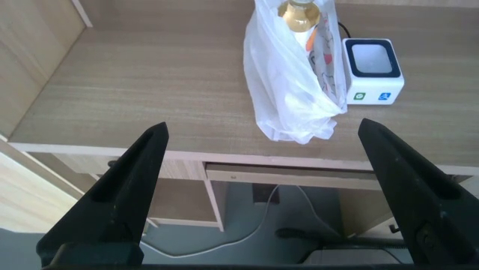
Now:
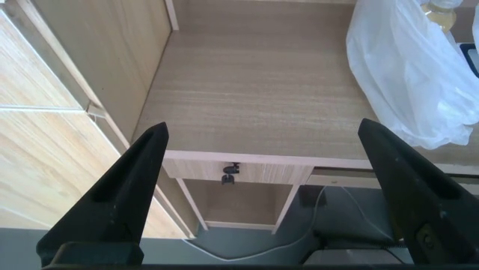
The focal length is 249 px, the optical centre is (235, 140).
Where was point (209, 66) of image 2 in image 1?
[111, 63]
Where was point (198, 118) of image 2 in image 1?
[84, 113]
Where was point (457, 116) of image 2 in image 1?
[303, 110]
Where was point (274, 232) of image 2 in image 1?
[222, 229]
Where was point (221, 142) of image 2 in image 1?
[99, 136]
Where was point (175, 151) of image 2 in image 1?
[52, 145]
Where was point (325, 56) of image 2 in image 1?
[231, 53]
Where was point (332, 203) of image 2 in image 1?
[284, 201]
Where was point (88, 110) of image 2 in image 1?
out of view
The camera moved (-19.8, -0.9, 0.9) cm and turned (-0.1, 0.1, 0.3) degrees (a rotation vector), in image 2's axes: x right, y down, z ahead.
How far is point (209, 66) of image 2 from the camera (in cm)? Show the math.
In image 1: (111, 63)
Lens distortion: small
With the camera's turn undone = (111, 63) rotated by (0.1, -0.1, -0.3) degrees = (110, 63)
Parallax in x = 110 − 209 = -99 px
Pixels from centre = 110 − 235 = -125 px
Depth = (focal length × move right − pixels from centre × move ahead) / parallax = (249 × (-19.8) − (-125) × 0.9) / (-99) = (-4930.2 − (-112.5)) / (-99) = -4817.7 / (-99) = 48.7 cm
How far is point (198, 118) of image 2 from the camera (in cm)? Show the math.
In image 1: (84, 113)
Lens distortion: small
With the camera's turn undone = (84, 113) rotated by (0.1, -0.1, -0.3) degrees = (83, 113)
Parallax in x = 83 − 198 = -115 px
Pixels from centre = 83 − 235 = -152 px
Depth = (focal length × move right − pixels from centre × move ahead) / parallax = (249 × (-19.8) − (-152) × 0.9) / (-115) = (-4930.2 − (-136.8)) / (-115) = -4793.4 / (-115) = 41.7 cm
